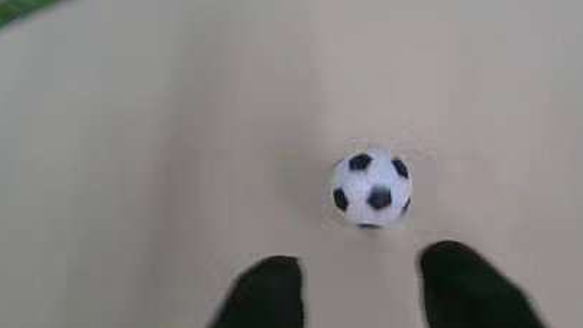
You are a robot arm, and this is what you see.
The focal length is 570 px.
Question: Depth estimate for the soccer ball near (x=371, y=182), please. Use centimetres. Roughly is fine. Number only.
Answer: 18

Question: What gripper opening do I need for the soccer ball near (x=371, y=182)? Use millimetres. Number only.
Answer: 25

